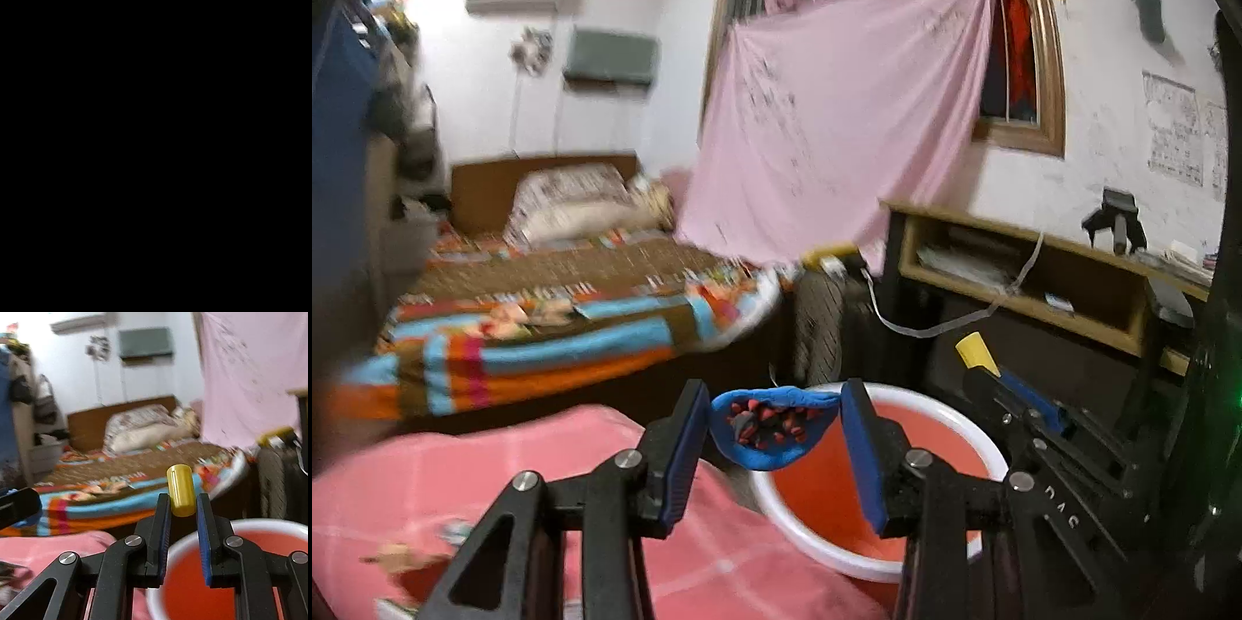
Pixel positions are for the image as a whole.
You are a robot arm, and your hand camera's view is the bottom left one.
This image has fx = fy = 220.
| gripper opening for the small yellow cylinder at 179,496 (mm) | 15 |
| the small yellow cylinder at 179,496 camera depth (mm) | 116 |
